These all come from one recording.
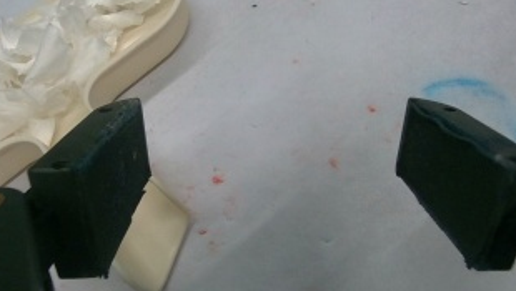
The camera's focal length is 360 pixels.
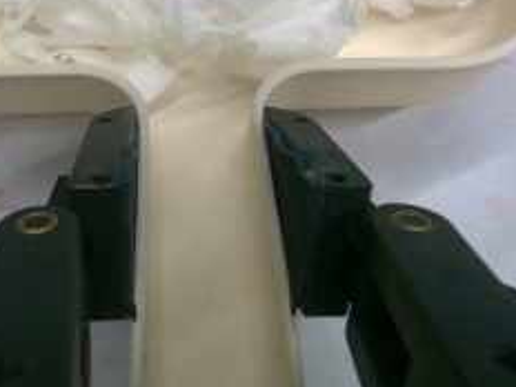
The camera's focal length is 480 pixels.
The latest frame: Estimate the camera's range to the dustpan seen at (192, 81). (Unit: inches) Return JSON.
{"answer_in": 4.0}
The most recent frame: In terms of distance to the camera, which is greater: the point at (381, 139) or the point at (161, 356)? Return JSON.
{"answer": "point at (381, 139)"}
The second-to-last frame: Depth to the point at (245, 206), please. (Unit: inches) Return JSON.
{"answer_in": 5.4}
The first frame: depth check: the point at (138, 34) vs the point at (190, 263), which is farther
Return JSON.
{"answer": "point at (138, 34)"}
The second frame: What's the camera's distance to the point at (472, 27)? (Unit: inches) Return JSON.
{"answer_in": 4.9}
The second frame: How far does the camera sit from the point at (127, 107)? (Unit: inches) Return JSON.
{"answer_in": 3.5}
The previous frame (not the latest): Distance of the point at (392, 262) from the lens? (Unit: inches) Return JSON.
{"answer_in": 4.8}
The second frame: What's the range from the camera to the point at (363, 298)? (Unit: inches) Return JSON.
{"answer_in": 2.8}
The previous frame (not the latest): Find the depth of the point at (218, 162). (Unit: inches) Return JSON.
{"answer_in": 5.8}
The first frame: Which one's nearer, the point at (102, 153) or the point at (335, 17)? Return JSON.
{"answer": "point at (102, 153)"}
